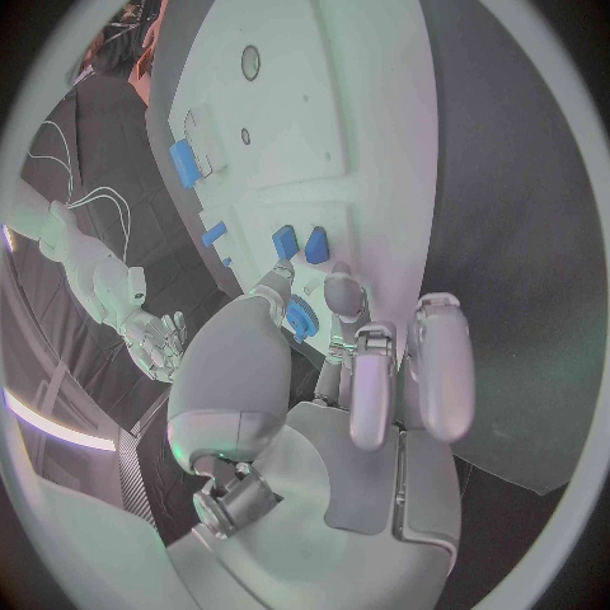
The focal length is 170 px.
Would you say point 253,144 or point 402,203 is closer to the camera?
point 402,203

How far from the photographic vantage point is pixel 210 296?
1206 mm

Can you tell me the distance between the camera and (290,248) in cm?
15.4

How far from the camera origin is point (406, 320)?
5.14 inches

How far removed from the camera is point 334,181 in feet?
0.344

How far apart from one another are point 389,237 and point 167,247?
136.4cm

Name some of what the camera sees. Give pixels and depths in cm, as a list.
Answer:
- blue blocks (284, 242): 14.8 cm

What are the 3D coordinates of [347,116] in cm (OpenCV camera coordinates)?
(2.2, -8.6, 7.4)

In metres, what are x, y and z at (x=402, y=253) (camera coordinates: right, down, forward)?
(0.063, -0.028, 0.103)

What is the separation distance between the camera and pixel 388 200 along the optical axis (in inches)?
3.53

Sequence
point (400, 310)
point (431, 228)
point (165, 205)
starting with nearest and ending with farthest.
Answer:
point (431, 228)
point (400, 310)
point (165, 205)

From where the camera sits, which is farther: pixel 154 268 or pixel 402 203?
pixel 154 268

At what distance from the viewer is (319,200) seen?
0.400 feet

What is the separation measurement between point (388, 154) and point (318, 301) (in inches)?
5.72

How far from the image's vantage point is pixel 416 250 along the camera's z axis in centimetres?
9.5

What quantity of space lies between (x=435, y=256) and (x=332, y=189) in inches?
3.04

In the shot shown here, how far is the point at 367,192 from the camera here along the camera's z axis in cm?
9.6
